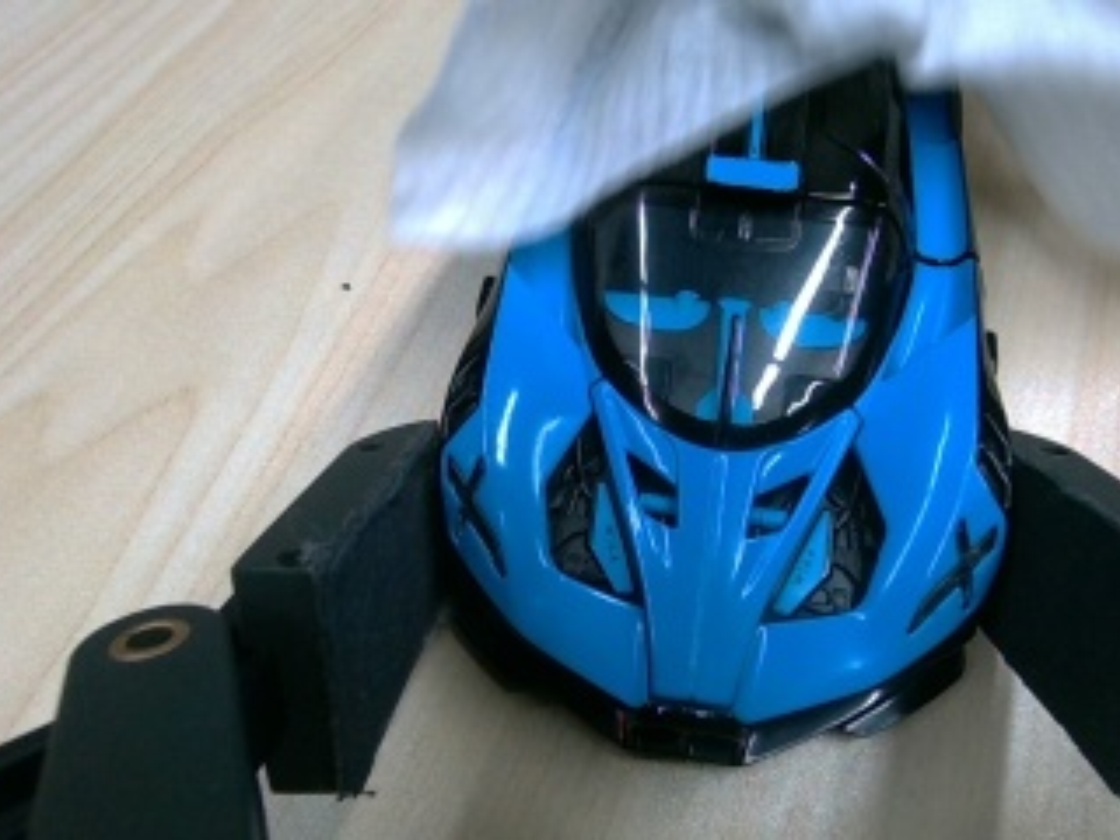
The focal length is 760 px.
Q: What would you say the width of the blue toy car at (729, 439) is? Use millimetres. Tell me briefly.
A: Maybe 60 mm.
Q: Find the distance between the white wipe at (589, 89) and the camera. Use millimetres. Answer in a sentence.
A: I'd estimate 91 mm.
Q: Compute the depth of the blue toy car at (729, 439) in camera coordinates. Use millimetres. Tell me briefly.
A: About 82 mm from the camera.
